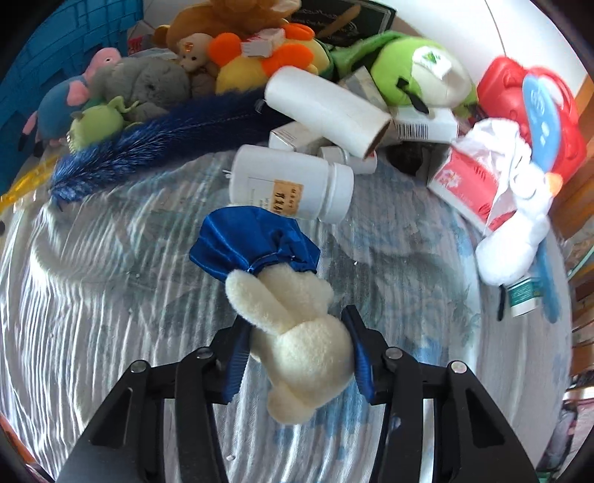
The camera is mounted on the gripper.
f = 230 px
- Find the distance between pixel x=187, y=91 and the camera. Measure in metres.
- 0.189 metres
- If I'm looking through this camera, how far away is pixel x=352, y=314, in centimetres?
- 10.2 centimetres
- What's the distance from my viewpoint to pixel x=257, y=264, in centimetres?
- 9.5 centimetres
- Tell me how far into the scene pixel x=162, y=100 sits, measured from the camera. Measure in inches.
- 6.8 inches
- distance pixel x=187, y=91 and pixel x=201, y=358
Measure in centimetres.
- 26.4 centimetres
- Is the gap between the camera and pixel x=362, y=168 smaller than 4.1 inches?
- no
